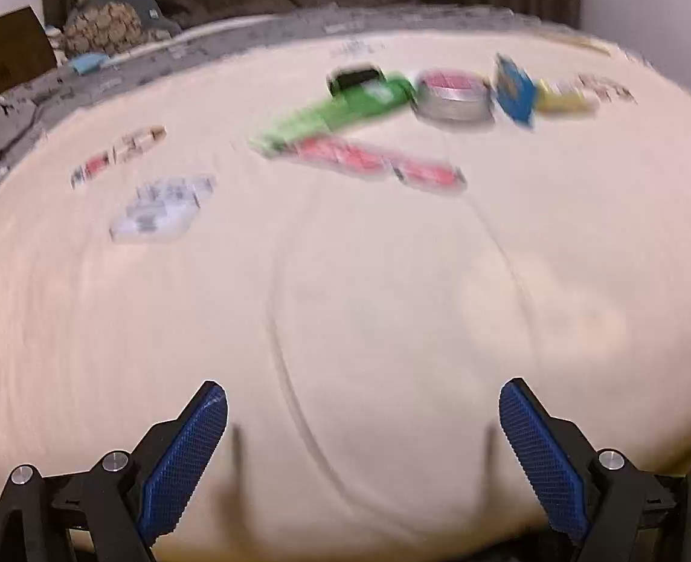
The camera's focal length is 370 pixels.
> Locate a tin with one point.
(x=453, y=94)
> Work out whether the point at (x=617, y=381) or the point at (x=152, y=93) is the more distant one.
the point at (x=152, y=93)
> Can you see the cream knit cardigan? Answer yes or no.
no
